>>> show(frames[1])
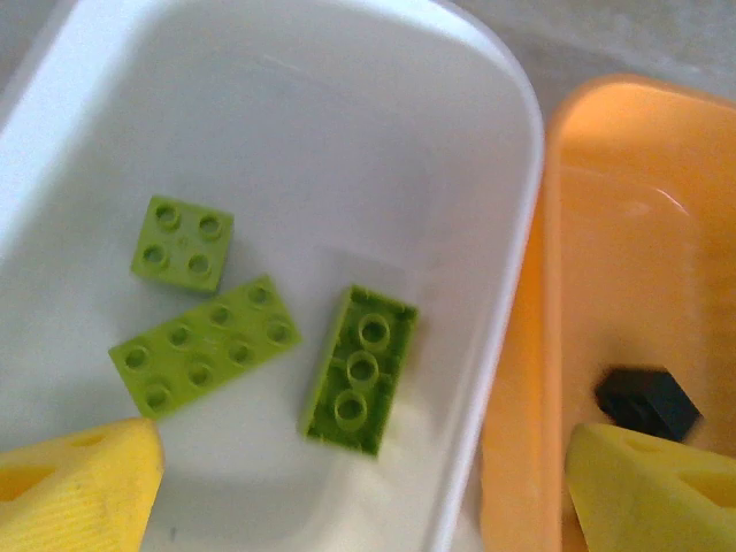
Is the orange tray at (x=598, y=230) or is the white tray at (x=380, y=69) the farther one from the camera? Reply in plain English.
I think the orange tray.
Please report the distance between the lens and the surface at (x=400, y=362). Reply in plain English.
18.0 cm.
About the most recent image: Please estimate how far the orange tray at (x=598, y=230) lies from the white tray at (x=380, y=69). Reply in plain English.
Roughly 14.7 cm.
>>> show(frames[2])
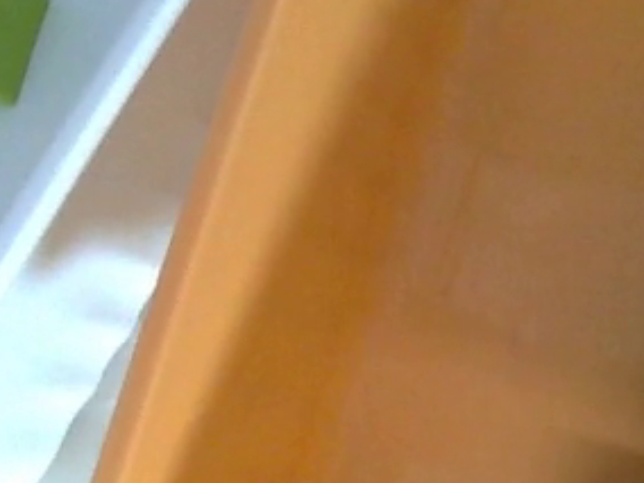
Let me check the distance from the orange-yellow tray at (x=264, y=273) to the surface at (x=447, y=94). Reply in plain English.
It's about 6.7 cm.
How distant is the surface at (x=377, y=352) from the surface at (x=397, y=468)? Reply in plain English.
About 2.5 cm, straight-line.
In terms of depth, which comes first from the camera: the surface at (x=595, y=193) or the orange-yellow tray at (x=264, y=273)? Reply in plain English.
The closer one is the orange-yellow tray at (x=264, y=273).
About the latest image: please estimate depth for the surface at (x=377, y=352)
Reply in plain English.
It's roughly 19.0 cm from the lens.
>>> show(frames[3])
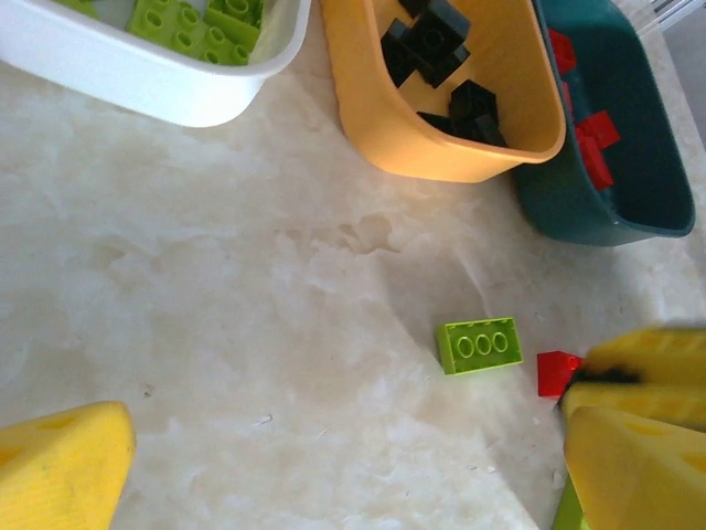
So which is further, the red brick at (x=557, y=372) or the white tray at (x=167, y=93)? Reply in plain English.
The red brick.
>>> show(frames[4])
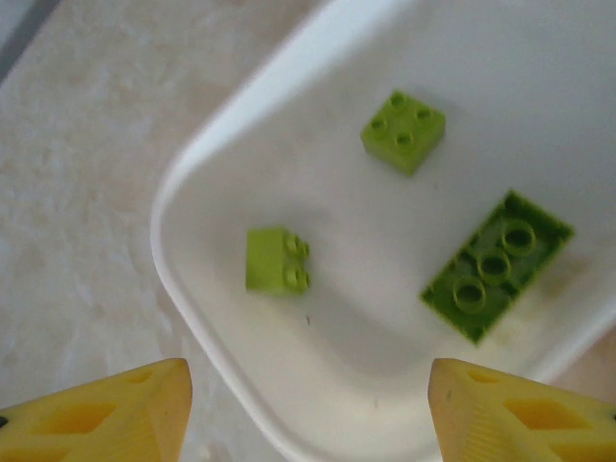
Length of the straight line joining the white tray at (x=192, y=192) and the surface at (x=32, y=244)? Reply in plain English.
18.5 cm
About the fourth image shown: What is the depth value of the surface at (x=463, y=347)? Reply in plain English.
The surface at (x=463, y=347) sits about 17.6 cm away.
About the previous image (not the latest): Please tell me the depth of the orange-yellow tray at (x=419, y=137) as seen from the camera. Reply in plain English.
The camera is 24.3 cm from the orange-yellow tray at (x=419, y=137).
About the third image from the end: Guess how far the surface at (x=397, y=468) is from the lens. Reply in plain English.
I'd estimate 18.3 cm.
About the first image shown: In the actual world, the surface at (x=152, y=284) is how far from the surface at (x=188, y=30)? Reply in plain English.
approx 10.4 cm
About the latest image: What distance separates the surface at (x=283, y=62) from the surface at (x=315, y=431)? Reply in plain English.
About 15.7 cm, straight-line.
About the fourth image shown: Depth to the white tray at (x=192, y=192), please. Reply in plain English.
Maybe 18.4 cm.
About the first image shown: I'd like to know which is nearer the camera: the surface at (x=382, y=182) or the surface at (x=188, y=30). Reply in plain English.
Closer: the surface at (x=188, y=30)
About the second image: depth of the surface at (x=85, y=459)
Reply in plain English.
Roughly 21.4 cm.
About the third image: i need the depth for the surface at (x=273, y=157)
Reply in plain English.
About 26.1 cm from the camera.
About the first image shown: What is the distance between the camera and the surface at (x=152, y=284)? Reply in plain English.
Around 18.4 cm.
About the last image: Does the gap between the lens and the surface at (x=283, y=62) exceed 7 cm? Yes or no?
yes
